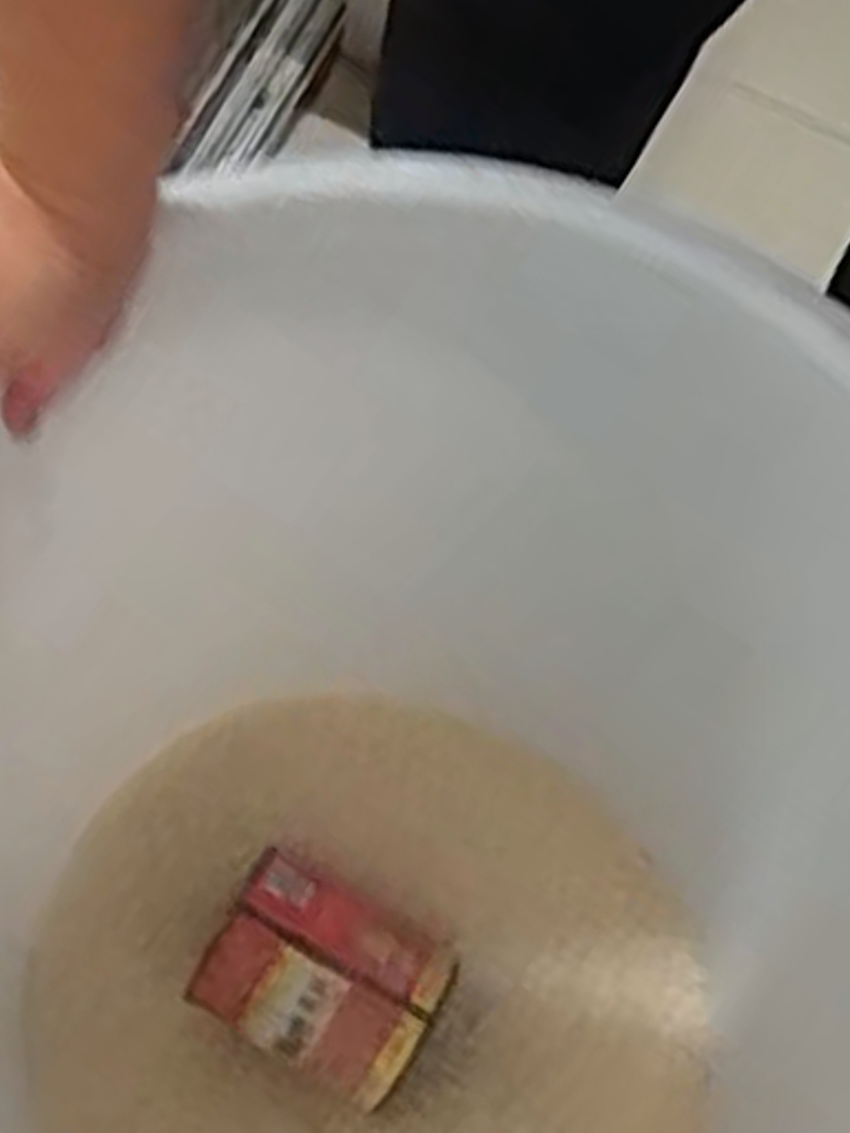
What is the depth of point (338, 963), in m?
0.801
